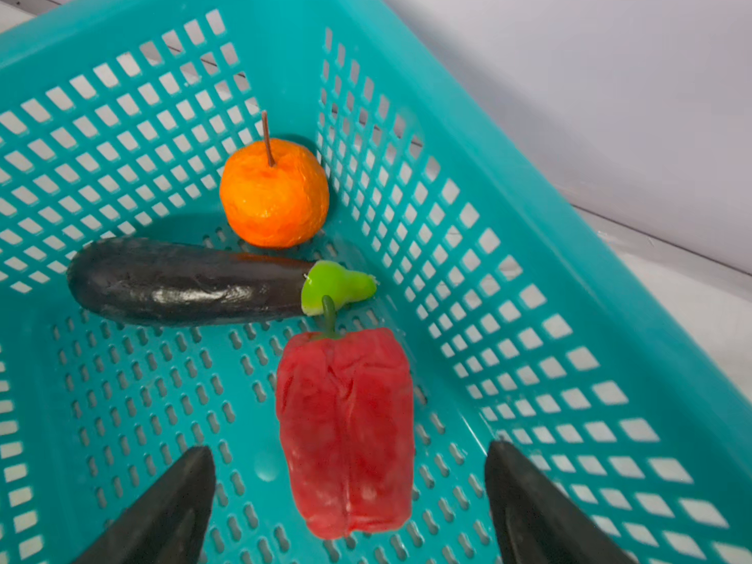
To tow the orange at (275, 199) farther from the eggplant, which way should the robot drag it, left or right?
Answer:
right
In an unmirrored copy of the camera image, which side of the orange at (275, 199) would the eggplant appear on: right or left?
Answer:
left
